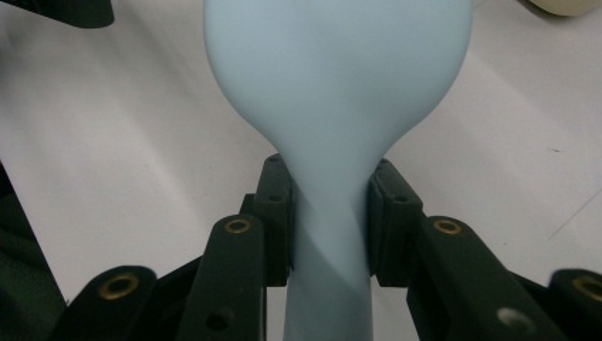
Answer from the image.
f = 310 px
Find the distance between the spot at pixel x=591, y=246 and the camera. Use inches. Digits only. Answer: 5.8
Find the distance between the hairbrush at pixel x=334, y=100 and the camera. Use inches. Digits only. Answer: 2.6
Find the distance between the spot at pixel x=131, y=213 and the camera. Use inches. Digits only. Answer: 6.6
